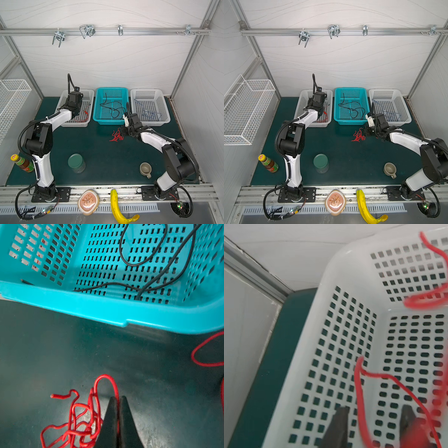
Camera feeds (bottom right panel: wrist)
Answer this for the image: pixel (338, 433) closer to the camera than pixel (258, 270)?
Yes.
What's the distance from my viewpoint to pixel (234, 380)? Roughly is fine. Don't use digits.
Forty-five centimetres.
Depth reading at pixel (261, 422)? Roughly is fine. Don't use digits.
Thirty-eight centimetres.
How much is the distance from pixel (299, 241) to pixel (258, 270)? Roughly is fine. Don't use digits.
Fourteen centimetres.
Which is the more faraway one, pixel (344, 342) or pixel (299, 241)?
Pixel (299, 241).
